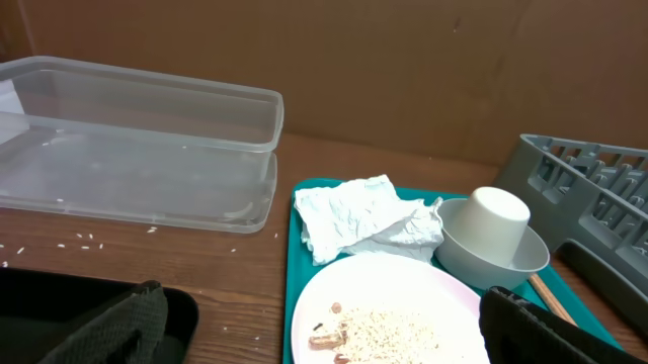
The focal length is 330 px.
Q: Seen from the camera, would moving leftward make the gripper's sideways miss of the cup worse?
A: yes
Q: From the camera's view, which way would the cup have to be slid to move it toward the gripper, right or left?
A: left
